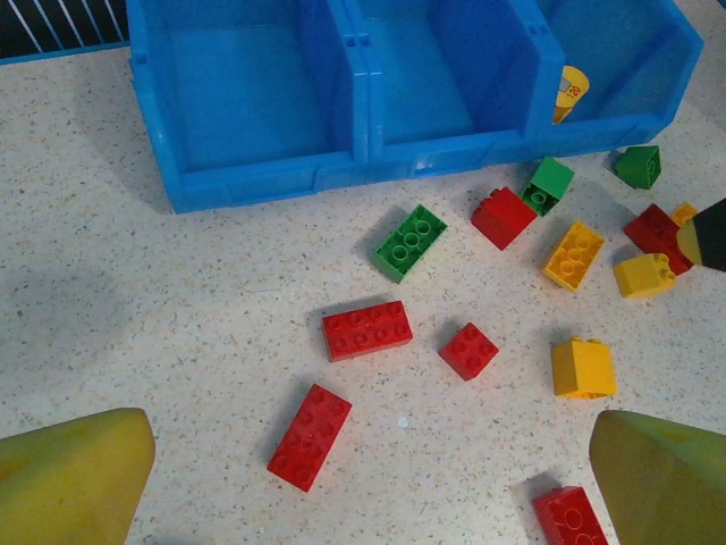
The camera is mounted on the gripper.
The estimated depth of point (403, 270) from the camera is 36.2 cm.
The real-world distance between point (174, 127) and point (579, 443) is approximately 39.5 cm.
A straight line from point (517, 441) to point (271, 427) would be 18.5 cm long.
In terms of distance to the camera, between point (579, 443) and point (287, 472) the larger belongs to point (579, 443).
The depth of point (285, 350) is 33.6 cm.
